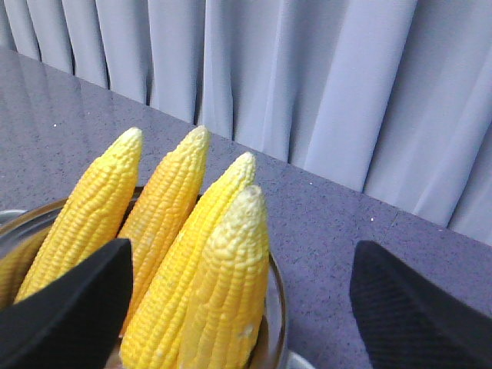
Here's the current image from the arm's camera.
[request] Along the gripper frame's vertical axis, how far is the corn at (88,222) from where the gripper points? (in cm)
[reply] 6.7 cm down
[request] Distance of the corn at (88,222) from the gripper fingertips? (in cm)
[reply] 20.6 cm
